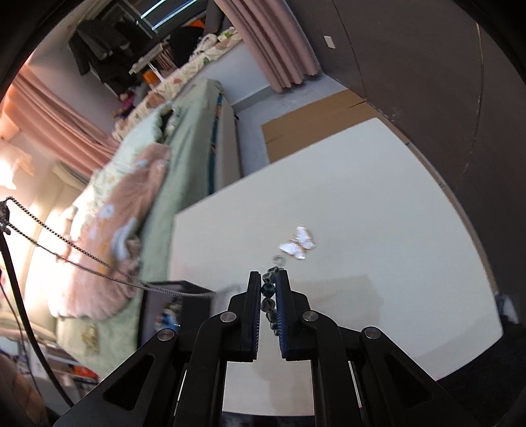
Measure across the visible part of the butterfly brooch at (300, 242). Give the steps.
Physical size ~ 3.5 cm
Edges: (289, 254), (309, 234)
Size in pixels = sqrt((309 - 289)**2 + (254 - 234)**2) = 28 px
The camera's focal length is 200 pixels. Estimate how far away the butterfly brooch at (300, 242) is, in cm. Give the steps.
Depth = focal length * physical size / size in pixels = 200 * 3.5 / 28 = 25.0 cm
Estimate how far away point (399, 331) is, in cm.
14.3
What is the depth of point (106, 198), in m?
0.778
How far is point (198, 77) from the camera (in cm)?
122.0
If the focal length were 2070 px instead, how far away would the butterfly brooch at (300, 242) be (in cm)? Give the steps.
Depth = focal length * physical size / size in pixels = 2070 * 3.5 / 28 = 258.8 cm
